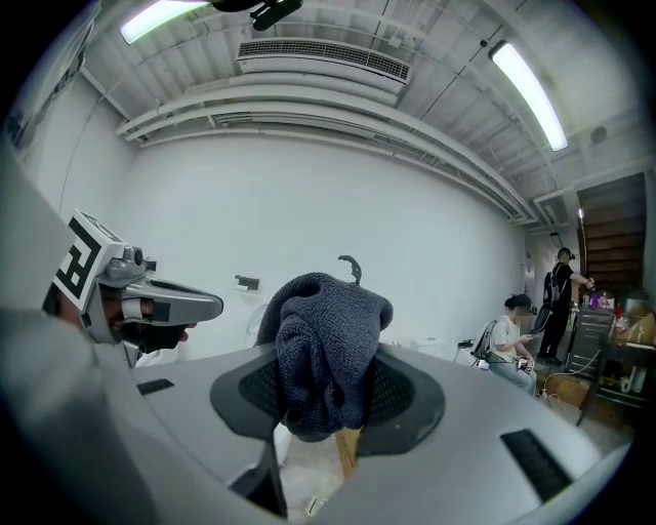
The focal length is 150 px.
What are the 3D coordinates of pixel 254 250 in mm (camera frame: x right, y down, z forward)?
(-591, -104, 1165)

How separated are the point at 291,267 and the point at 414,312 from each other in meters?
1.203

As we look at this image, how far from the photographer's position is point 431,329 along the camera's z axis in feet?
4.491

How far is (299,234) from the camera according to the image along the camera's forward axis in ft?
4.019

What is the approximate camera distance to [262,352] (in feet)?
0.261

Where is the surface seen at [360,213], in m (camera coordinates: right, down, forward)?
(0.273, -0.438, 1.310)

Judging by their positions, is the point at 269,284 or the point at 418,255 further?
the point at 418,255

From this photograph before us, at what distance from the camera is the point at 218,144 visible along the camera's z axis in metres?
1.132

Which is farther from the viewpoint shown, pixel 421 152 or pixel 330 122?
pixel 421 152

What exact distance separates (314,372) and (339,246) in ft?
3.984

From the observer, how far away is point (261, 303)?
115.2cm

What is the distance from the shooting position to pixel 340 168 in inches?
51.32

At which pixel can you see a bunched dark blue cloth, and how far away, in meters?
[325, 338], 0.075 meters

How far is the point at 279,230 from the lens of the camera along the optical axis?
120.2 cm

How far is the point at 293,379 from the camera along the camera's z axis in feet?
0.242

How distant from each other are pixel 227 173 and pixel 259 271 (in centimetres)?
95.5

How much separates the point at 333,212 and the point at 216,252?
1031 mm
